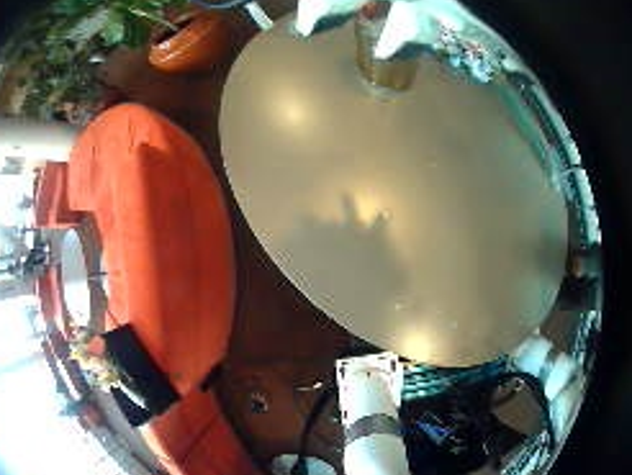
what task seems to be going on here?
Unclear, no obvious task underway
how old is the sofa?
Can't tell the sofa's age from a photo.
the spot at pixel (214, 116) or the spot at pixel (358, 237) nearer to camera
spot at pixel (358, 237)
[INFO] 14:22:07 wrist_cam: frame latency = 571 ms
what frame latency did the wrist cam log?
The wrist cam logged a frame latency of 571 ms.
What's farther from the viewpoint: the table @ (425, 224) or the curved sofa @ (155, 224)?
curved sofa
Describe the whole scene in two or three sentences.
A fisheye view of a room with a big rounded beige tabletop and an orange sofa beside it. There's a green plant by an orange pot at the top left, and a white cylindrical object with a dark band at the bottom. Bright light comes in from the left.
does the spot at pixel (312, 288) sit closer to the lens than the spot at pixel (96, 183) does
Yes.
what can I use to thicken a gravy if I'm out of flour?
Cornstarch mixed with cold water
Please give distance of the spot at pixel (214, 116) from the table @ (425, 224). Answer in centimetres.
152.5
